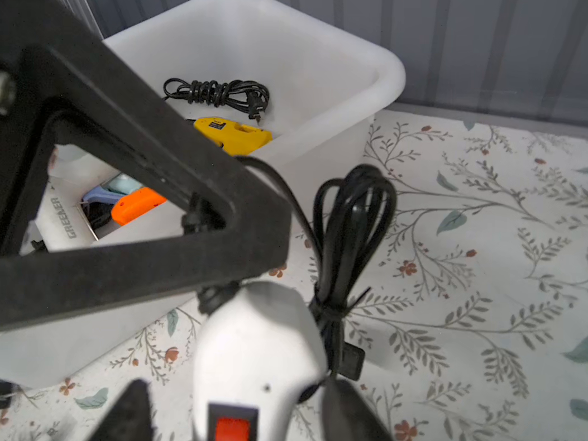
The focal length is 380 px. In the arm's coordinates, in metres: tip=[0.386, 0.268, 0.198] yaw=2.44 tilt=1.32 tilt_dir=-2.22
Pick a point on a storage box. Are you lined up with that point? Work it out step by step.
Storage box: at (392, 70)
Where the gripper would land if it went straight down: (245, 399)
Error right in the image ≈ 0.105 m
Error up in the image ≈ 0.237 m
Image right, in the arm's axes = (cos(yaw), sin(yaw)) = (cos(2.44), sin(2.44)) = (-0.764, 0.645)
Image up, in the arm's axes = (-sin(yaw), cos(yaw)) = (-0.645, -0.764)
Move = error right · image right + error up · image up = 0.105 · (-0.764, 0.645) + 0.237 · (-0.645, -0.764) = (-0.233, -0.113) m
Goal = tip + move = (0.386, 0.268) + (-0.233, -0.113) = (0.153, 0.155) m
Distance to move = √((-0.233)² + (-0.113)²) = 0.259 m
Lined up (within 0.02 m)? 0.259 ≥ 0.02, so no
